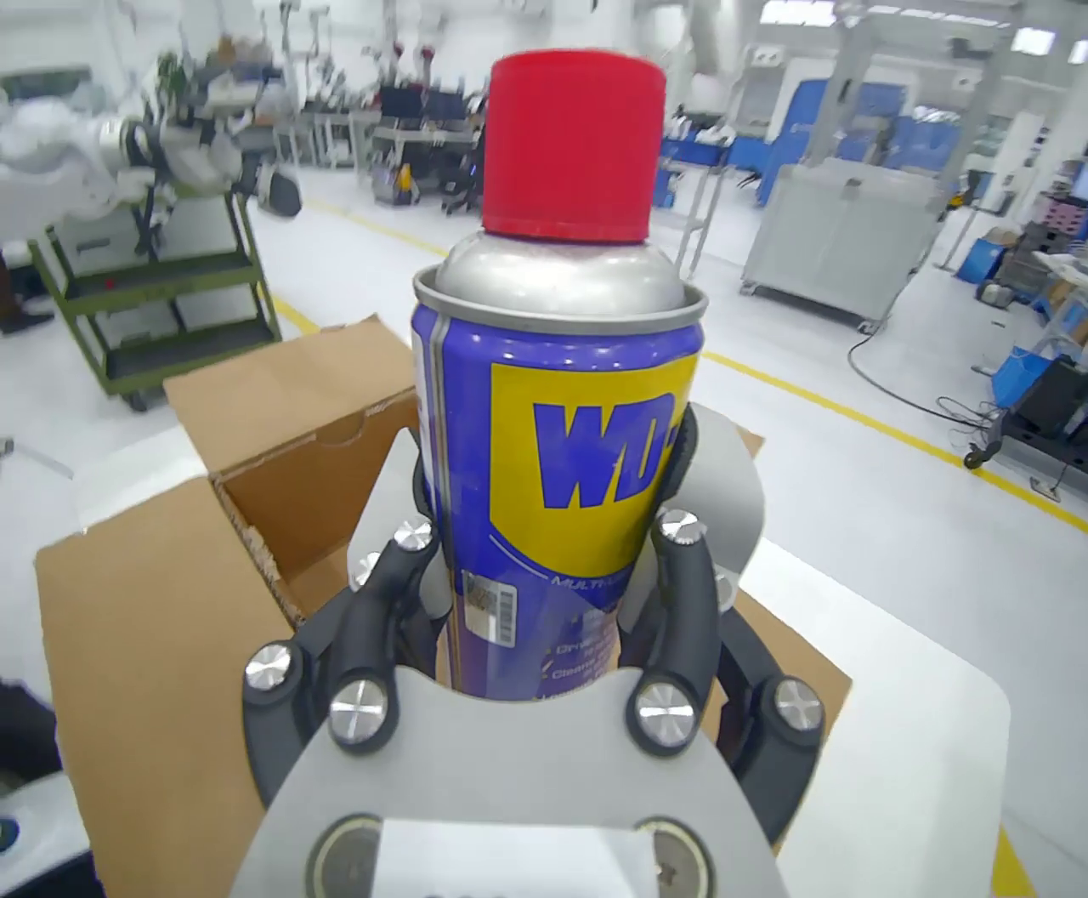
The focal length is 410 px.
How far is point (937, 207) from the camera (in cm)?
208.4
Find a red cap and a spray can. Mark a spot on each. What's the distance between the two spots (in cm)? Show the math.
Red cap: at (572, 148), depth ≈ 6.6 cm
Spray can: at (557, 338), depth ≈ 6.8 cm
Difference across the image ≈ 3.2 cm
Depth difference = 6.8 - 6.6 = 0.2 cm
Straight-line distance = √(difference across the image² + depth difference²) = √(3.2² + 0.2²) = 3.2 cm
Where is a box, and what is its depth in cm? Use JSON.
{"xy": [160, 599], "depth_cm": 24.0}
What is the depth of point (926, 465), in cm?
161.3
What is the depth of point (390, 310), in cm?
230.7
